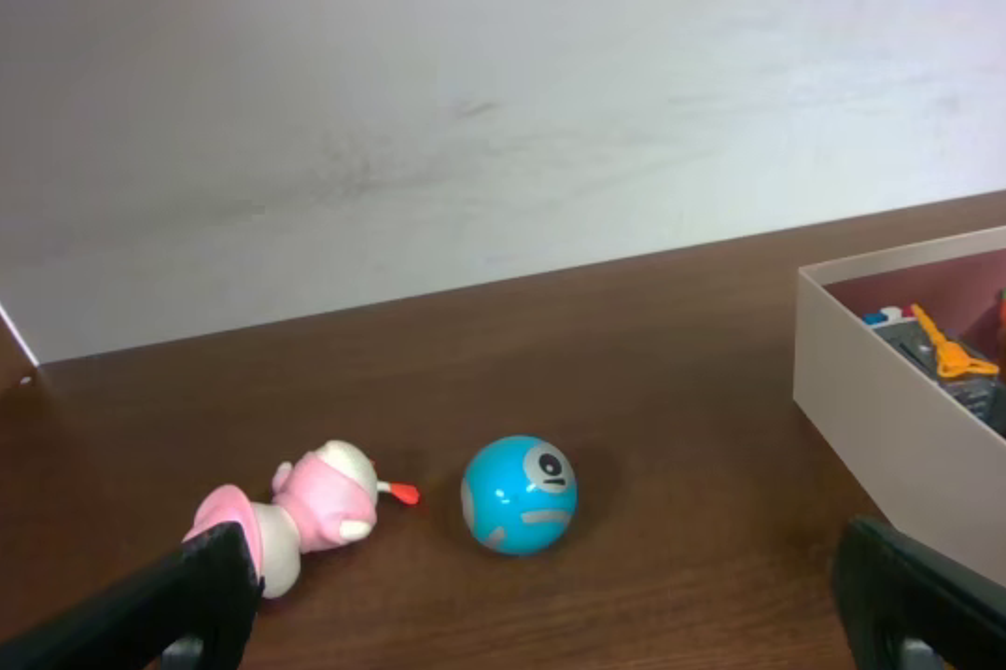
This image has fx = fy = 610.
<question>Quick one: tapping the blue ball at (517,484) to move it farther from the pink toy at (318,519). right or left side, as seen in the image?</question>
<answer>Left.</answer>
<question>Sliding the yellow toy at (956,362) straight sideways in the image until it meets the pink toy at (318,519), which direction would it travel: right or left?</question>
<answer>Left.</answer>
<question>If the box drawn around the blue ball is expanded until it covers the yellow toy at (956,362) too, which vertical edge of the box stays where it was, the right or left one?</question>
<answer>Left.</answer>
